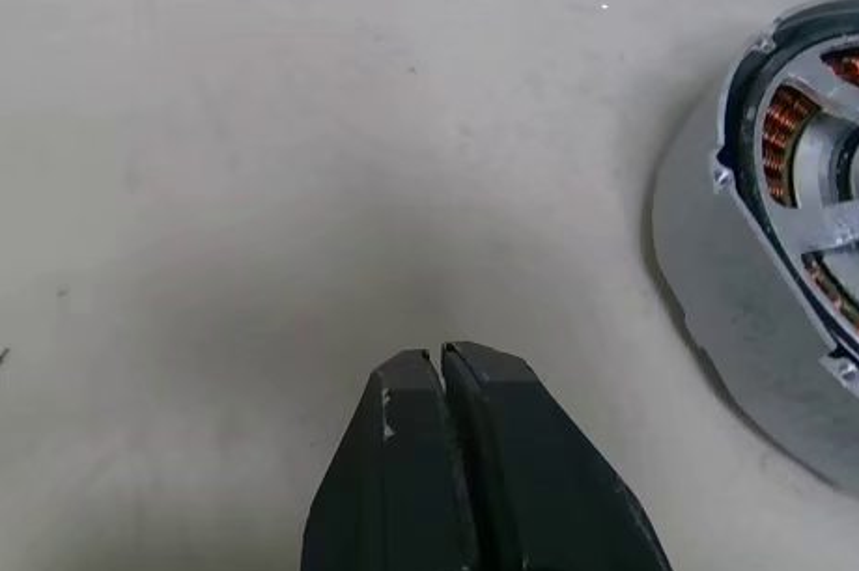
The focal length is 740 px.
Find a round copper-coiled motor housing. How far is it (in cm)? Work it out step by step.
Pixel: (805, 185)
Edges: (802, 10), (802, 461)
Apparent span = 461 - 10 = 451 px
True span ≈ 8.0 cm
Distance = focal length · true span / apparent span = 740 · 8.0 / 451 = 13.1 cm
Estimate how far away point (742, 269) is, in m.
0.11
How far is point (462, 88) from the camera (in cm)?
14.7
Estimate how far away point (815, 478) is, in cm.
12.0
